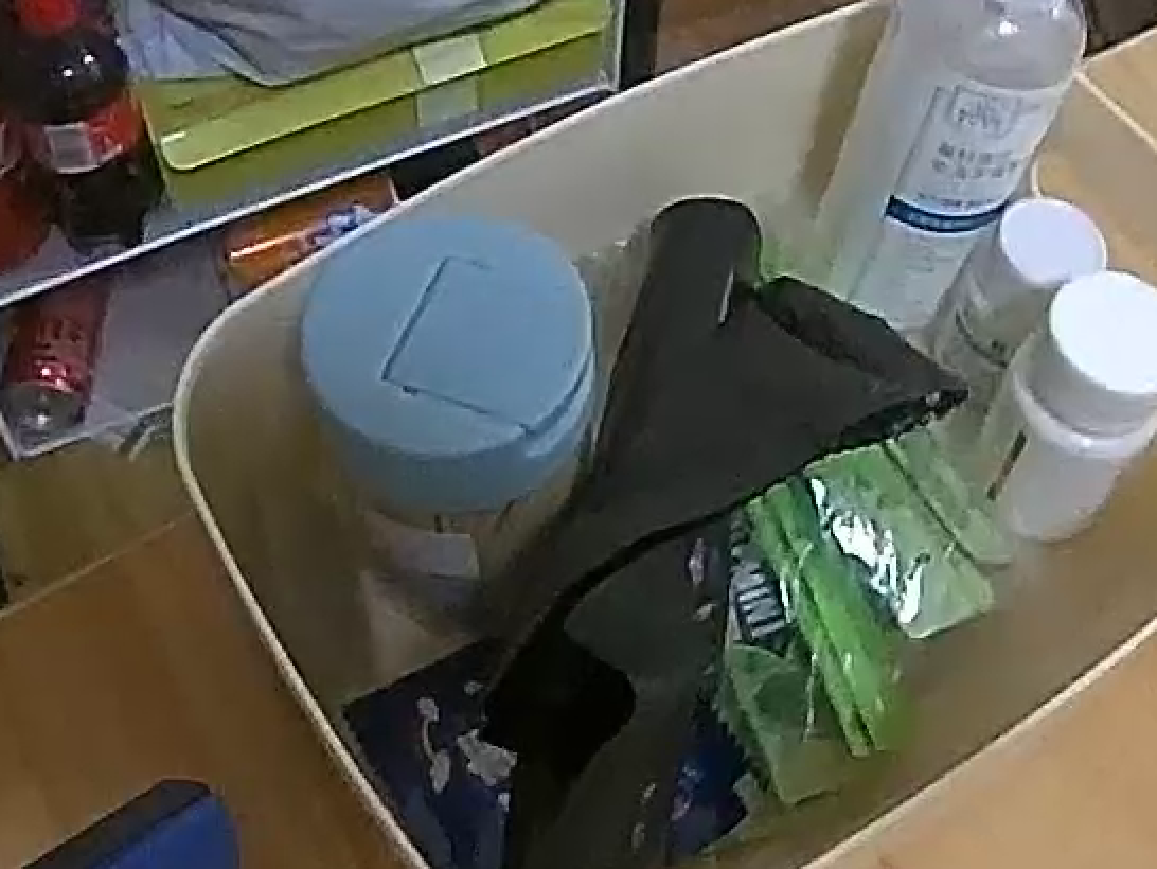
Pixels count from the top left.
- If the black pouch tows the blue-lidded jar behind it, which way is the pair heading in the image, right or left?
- right
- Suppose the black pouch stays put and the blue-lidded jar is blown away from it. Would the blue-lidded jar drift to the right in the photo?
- no
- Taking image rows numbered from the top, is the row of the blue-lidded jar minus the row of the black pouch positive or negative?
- negative
